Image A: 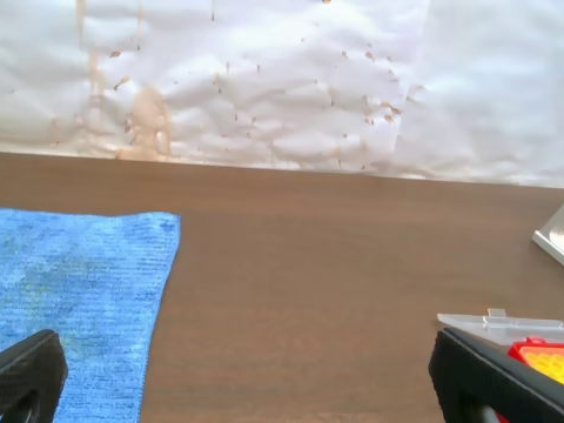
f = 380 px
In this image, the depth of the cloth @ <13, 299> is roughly 30.6 cm.
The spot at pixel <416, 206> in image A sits 58.2 cm from the camera.
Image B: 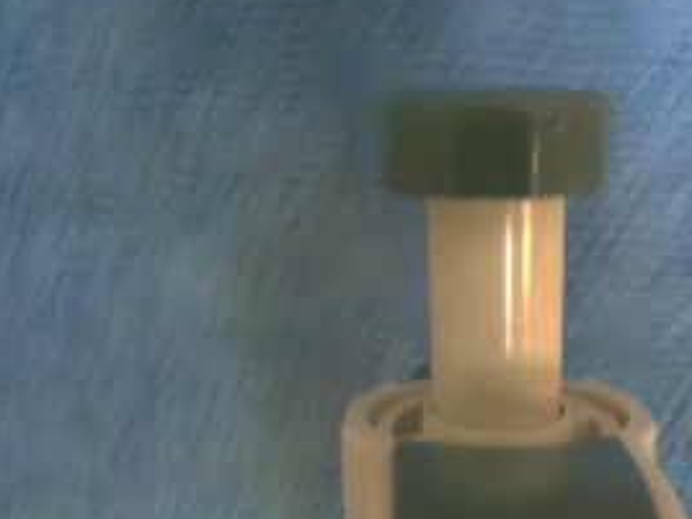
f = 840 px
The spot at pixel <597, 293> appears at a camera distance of 14.8 cm.
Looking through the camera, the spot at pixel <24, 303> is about 17.1 cm away.
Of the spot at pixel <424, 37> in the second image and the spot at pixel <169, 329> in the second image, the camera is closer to the spot at pixel <424, 37> in the second image.
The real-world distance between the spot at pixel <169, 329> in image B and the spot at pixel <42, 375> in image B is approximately 2.8 cm.
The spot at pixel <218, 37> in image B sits 15.1 cm from the camera.
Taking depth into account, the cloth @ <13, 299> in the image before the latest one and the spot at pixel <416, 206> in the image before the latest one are 51.6 cm apart.
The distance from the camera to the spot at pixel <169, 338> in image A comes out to 30.2 cm.
